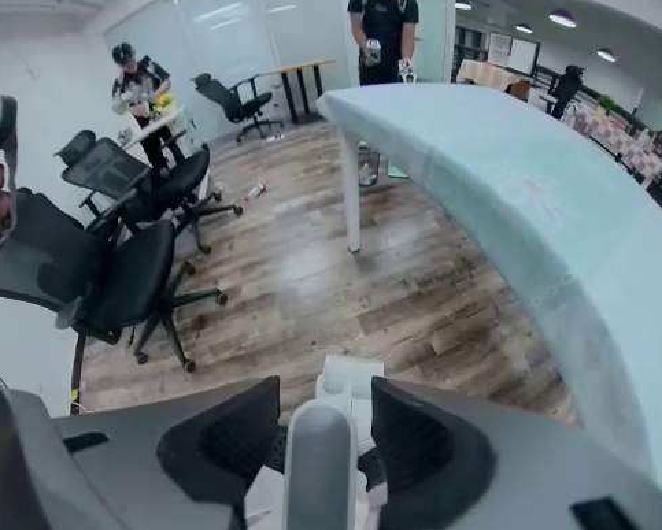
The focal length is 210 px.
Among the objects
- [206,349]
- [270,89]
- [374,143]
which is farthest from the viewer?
[270,89]

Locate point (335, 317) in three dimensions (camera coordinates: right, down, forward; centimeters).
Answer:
(1.9, 23.8, 92.4)

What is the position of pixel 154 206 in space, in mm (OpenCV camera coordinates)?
(-967, -340, 907)

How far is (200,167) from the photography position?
106.8 cm

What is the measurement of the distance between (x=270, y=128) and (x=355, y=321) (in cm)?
281.9

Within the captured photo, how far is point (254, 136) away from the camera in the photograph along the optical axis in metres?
2.409

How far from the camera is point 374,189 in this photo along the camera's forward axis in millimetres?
1417

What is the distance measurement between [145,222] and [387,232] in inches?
55.04

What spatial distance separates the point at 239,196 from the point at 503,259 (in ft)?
5.781

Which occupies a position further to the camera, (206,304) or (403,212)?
(403,212)

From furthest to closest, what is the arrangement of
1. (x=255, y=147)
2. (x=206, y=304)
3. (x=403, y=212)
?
(x=255, y=147), (x=403, y=212), (x=206, y=304)

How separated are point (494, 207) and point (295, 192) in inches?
56.83

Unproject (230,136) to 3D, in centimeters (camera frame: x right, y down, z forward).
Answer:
(-144.1, -191.3, 259.6)

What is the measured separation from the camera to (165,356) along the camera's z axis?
87.0cm

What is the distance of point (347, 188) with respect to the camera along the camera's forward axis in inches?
31.81

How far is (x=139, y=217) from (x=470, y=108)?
1.470 m

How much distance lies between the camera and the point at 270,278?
1083 mm

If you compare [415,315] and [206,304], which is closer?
[415,315]

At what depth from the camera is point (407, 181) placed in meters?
1.442

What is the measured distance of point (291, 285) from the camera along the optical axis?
104.4cm

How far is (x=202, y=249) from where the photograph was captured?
1213 millimetres

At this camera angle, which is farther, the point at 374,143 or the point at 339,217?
the point at 339,217

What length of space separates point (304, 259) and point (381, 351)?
616mm
